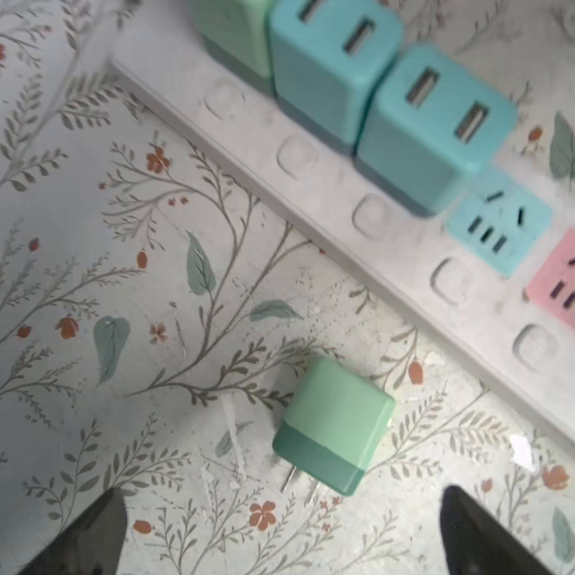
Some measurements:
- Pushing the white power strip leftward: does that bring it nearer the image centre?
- yes
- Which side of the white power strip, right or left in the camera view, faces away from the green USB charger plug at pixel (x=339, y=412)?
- right
